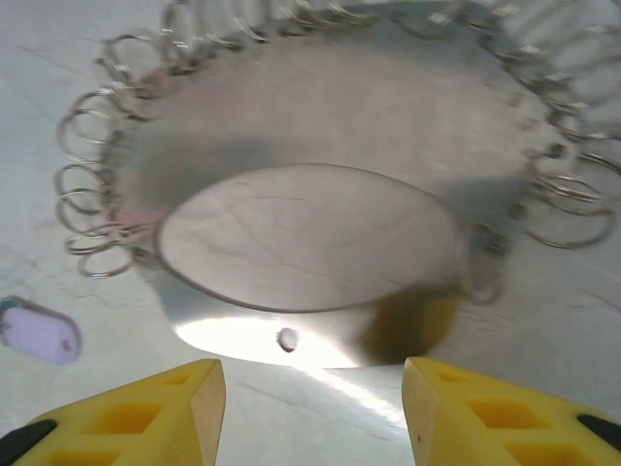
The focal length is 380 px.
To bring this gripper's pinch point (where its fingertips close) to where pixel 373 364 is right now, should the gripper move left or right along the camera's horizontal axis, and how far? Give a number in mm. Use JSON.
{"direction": "right", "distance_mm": 20}

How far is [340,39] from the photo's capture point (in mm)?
124

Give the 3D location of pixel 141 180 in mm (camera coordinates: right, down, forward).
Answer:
(-68, -22, 156)

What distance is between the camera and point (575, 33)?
0.330 ft

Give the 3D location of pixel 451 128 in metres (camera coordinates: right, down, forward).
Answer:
(0.043, -0.031, 0.113)

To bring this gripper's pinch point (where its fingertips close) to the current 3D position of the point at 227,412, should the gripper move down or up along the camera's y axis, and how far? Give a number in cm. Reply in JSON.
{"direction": "down", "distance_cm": 3.3}

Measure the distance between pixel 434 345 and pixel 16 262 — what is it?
0.647 feet

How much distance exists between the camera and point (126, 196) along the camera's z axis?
0.523ft

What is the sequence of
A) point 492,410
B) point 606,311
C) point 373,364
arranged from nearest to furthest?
point 492,410, point 606,311, point 373,364

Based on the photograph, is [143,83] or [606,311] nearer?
[606,311]

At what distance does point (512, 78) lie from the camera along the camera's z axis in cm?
10.6

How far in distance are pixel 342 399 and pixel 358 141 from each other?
0.086 meters

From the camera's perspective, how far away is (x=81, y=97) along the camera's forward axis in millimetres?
168

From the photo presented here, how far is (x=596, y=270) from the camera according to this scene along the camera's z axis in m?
0.100

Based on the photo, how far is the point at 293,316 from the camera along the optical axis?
0.437 feet

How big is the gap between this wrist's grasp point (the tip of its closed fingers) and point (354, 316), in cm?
3.6

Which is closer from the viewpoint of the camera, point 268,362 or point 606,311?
point 606,311

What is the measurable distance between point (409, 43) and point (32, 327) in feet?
0.668

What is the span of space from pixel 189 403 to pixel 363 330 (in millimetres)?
67

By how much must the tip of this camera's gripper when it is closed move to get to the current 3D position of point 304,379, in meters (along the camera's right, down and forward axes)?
(-0.002, 0.015, 0.040)

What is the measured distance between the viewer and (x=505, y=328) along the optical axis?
0.109 metres

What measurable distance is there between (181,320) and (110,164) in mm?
74

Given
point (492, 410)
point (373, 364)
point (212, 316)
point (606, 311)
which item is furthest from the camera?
point (212, 316)

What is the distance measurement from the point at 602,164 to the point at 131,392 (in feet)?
0.410

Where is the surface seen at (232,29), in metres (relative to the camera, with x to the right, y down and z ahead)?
(-0.027, -0.075, 0.139)

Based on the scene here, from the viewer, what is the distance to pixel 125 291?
16.1 centimetres

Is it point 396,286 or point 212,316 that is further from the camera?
point 212,316
